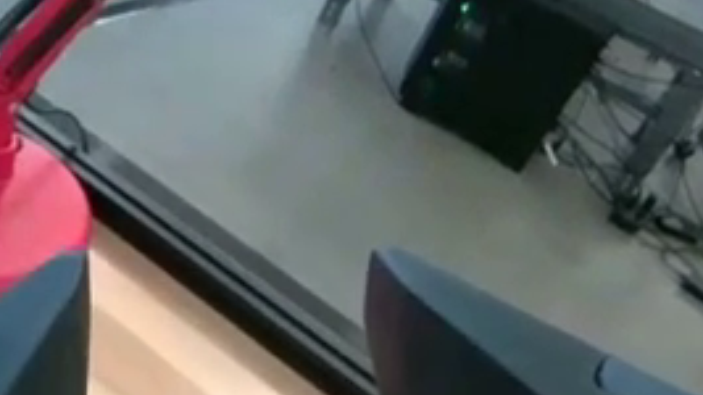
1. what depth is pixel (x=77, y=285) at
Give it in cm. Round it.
About 9 cm.
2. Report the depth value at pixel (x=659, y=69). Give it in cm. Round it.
About 312 cm.
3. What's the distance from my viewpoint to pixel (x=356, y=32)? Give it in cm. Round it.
About 317 cm.
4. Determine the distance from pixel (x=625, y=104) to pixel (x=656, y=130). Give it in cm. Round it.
About 16 cm.
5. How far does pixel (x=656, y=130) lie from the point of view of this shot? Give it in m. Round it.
About 2.93 m.
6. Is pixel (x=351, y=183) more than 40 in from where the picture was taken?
Yes.
